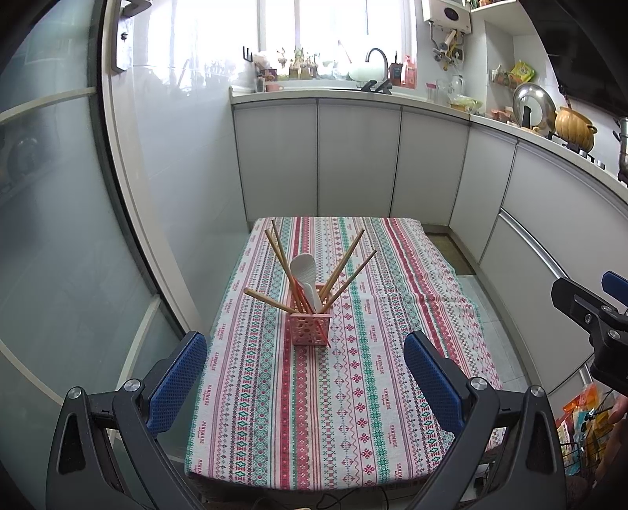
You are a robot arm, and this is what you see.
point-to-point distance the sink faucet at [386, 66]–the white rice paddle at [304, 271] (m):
1.491
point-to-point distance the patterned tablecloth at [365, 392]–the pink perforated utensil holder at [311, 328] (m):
0.153
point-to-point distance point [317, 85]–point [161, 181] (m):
1.339
